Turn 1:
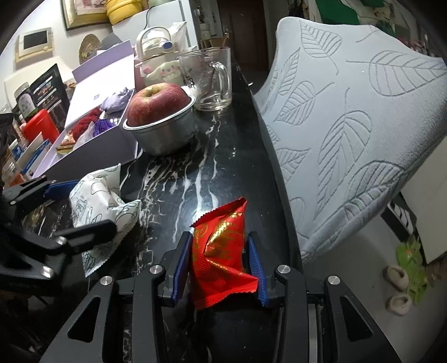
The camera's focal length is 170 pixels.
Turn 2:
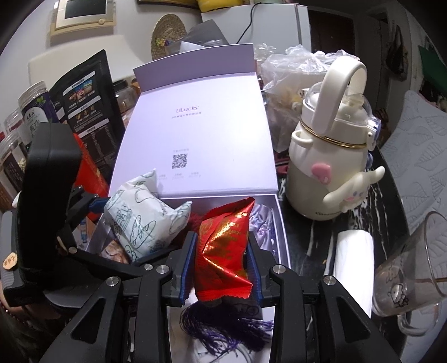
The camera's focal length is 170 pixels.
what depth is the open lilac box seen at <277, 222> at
6.4 inches.
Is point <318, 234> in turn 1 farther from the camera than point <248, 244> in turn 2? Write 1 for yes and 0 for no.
1
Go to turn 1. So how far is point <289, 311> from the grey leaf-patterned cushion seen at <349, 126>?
9.5 inches.
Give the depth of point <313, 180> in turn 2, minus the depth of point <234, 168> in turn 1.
-1.1 inches.
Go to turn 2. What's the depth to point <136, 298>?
2.4 inches.
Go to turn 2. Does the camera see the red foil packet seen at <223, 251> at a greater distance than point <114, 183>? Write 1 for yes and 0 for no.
0
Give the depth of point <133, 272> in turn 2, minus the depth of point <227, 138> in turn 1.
-4.7 inches.
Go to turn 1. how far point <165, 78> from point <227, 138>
9.3 inches.
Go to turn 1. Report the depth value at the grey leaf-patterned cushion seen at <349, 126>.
6.9 inches.
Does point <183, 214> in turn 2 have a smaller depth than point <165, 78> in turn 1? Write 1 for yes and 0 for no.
1
